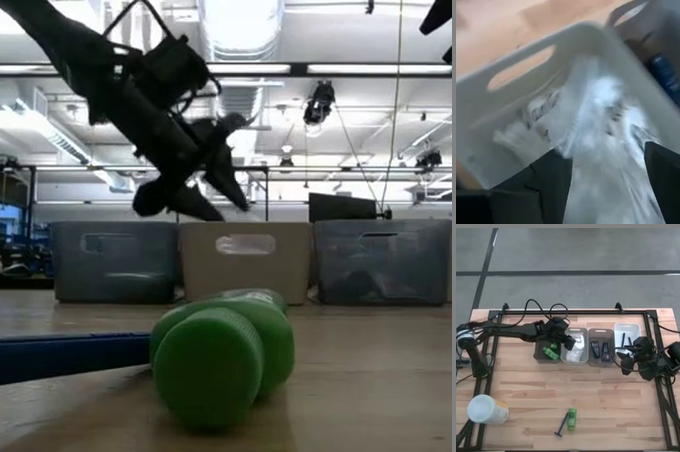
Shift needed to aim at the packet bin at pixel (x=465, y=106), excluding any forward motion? left by 8.4 cm and up by 1.9 cm
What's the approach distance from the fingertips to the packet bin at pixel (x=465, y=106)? roughly 1.5 cm
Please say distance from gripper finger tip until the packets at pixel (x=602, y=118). roughly 5.3 cm
